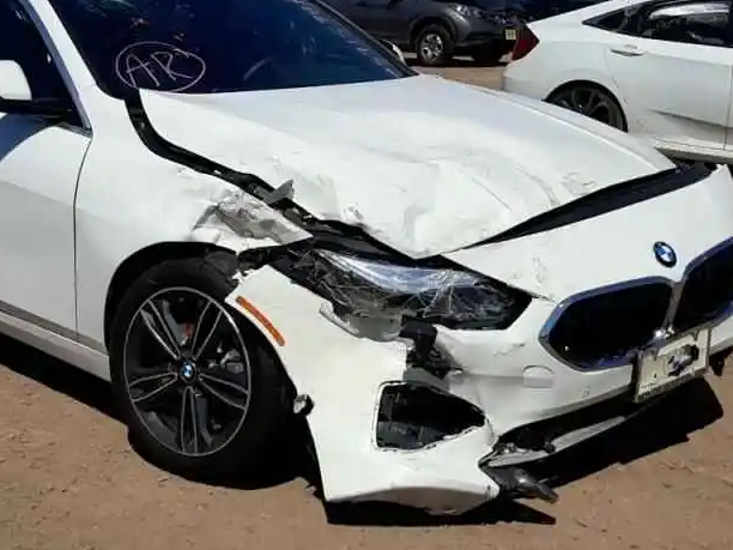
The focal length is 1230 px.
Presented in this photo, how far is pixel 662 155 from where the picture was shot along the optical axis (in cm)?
457

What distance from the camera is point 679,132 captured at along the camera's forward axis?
30.9ft

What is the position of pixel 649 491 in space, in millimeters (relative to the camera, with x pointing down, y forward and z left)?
(697, 4019, -906)

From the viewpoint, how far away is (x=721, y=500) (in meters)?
3.99

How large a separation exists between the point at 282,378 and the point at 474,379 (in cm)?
56

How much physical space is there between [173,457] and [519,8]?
1874 cm

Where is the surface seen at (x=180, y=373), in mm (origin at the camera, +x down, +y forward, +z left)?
(309, 3821, 585)

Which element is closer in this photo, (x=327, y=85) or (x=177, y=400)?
(x=177, y=400)

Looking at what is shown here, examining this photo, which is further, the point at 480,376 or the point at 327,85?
the point at 327,85

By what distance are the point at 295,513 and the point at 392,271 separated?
85 cm

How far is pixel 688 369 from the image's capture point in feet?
13.1

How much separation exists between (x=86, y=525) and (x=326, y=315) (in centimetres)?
100

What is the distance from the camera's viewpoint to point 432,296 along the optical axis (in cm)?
343

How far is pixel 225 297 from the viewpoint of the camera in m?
3.57

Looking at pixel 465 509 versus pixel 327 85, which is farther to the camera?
pixel 327 85

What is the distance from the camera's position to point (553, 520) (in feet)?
12.4

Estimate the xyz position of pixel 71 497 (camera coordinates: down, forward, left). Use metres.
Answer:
(0.71, 3.82, 0.93)

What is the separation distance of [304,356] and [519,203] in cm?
80

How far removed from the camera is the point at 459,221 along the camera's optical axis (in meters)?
3.55

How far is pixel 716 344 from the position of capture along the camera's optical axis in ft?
13.5

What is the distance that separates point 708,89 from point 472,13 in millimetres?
10918
